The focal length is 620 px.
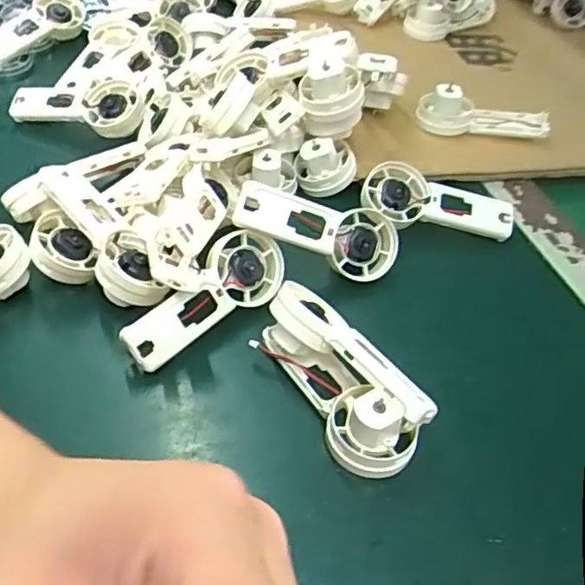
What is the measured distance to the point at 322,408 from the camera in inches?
11.43

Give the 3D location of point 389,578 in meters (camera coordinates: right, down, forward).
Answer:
(0.038, 0.112, 0.244)

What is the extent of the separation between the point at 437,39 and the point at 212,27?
0.661 feet

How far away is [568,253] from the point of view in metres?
0.390

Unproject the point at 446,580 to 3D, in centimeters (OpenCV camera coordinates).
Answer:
(6.0, 11.2, 24.3)

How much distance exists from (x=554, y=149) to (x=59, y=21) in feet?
1.350

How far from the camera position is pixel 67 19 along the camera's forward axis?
0.527m

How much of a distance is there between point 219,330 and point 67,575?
18.9cm

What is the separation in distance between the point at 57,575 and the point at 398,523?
0.167m

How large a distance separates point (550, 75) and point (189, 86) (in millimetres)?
309

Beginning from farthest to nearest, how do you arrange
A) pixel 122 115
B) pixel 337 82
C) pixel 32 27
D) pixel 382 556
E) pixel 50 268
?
pixel 32 27 → pixel 122 115 → pixel 337 82 → pixel 50 268 → pixel 382 556

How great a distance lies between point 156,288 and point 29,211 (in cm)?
10.6

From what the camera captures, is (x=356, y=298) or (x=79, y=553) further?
(x=356, y=298)

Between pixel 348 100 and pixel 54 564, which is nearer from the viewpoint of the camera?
pixel 54 564

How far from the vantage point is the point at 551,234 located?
402mm

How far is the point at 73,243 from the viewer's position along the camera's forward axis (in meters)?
0.327

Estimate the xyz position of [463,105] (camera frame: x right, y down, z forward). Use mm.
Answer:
(122, -134, 445)

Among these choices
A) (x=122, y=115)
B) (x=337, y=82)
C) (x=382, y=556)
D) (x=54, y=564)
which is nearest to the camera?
(x=54, y=564)

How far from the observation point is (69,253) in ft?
1.069

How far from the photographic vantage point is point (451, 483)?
10.84 inches

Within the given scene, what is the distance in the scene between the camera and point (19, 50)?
19.54 inches

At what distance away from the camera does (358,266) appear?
350 millimetres

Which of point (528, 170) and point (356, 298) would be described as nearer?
point (356, 298)
